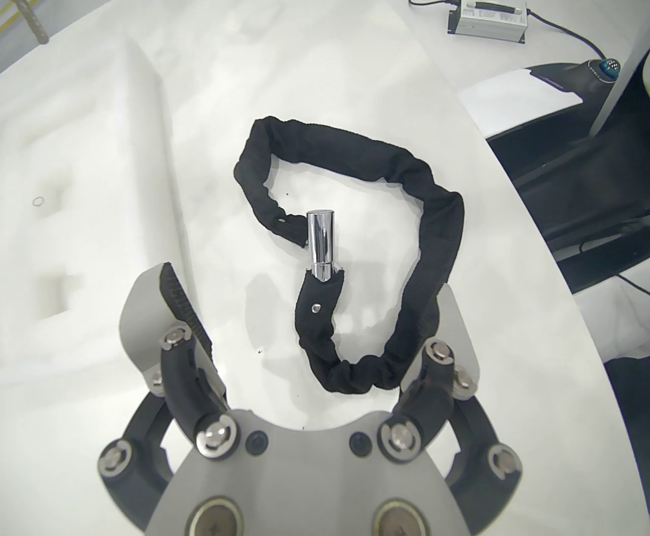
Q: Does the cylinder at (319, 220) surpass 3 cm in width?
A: No.
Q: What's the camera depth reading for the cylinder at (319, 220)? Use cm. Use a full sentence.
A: The cylinder at (319, 220) lies at roughly 15.7 cm from the camera.
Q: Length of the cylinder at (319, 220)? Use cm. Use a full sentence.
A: Taking its longest dimension, the cylinder at (319, 220) measures about 4.7 cm.
